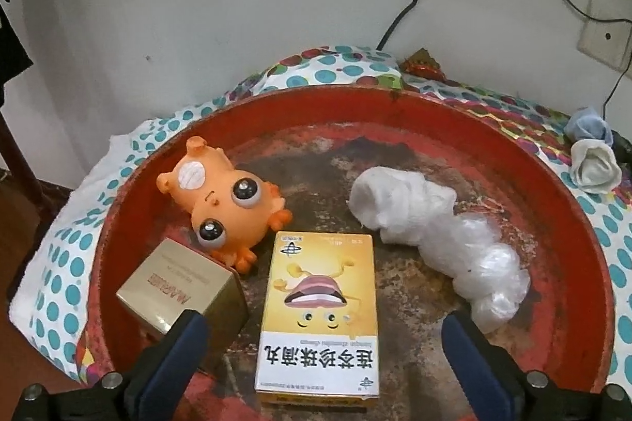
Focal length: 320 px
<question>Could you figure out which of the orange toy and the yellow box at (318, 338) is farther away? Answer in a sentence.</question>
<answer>The orange toy is further.</answer>
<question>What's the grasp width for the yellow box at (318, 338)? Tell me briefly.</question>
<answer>Roughly 5.0 centimeters.</answer>
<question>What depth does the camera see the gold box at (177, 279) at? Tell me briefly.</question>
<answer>12.8 centimeters.</answer>
